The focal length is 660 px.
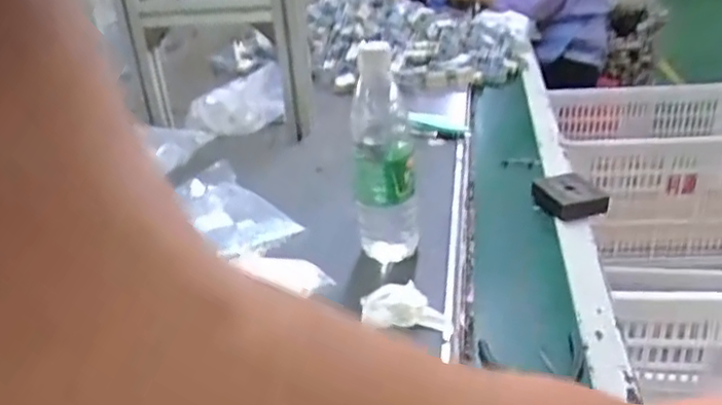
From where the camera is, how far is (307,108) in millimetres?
1017

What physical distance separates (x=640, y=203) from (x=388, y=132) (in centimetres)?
110.2

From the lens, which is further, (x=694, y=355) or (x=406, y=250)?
(x=694, y=355)

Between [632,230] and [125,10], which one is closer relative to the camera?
[125,10]

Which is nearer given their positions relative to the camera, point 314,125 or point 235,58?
point 314,125

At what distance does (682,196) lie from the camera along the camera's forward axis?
4.946 feet

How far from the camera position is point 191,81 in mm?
1579

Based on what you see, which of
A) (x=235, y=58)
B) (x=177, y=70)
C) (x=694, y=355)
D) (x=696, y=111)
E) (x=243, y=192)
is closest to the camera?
(x=243, y=192)

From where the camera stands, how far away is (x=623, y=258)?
1.521 meters

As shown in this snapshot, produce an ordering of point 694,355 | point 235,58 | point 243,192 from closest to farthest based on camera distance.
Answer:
point 243,192, point 694,355, point 235,58

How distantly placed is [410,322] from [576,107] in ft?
4.491

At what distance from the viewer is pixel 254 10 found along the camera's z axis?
958 mm

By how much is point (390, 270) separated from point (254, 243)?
158mm

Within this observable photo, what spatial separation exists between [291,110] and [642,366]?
0.638 metres

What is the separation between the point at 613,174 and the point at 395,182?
1051 mm

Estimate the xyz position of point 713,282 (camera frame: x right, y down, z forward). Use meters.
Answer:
(0.819, 0.185, 1.524)

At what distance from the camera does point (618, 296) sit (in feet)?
2.905

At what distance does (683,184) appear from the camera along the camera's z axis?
1.515 metres

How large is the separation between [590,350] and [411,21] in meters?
0.934

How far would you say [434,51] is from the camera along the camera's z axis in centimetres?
130.3

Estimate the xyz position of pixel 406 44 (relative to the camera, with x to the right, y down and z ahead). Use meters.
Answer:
(0.094, -0.324, 1.347)

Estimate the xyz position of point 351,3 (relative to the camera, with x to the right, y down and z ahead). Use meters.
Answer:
(-0.022, -0.439, 1.448)

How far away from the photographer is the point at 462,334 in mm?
623
